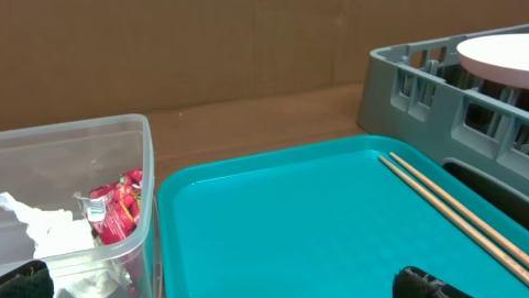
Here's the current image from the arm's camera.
1. Is the grey dish rack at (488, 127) on the left or right of the gripper as seen in the photo? Reply in plain English.
Right, that's it.
2. how far in front of the tool tip is the grey dish rack, along the approach
I need it in millimetres. Reply in plain English.
241 mm or so.
